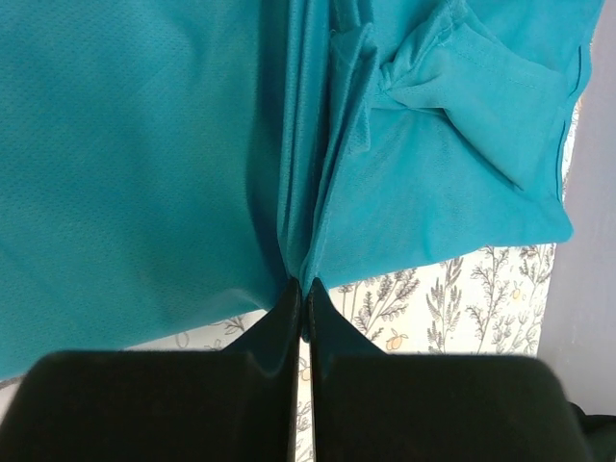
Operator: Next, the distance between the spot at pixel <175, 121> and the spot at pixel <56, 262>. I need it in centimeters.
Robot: 6.5 cm
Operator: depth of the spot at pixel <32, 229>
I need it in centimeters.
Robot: 12.5 cm
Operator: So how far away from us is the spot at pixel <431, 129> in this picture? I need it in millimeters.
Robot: 214 mm
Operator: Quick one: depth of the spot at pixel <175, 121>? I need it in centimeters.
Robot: 13.9 cm
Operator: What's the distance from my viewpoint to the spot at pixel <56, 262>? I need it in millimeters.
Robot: 132 mm
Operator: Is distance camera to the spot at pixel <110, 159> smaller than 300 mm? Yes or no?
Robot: yes
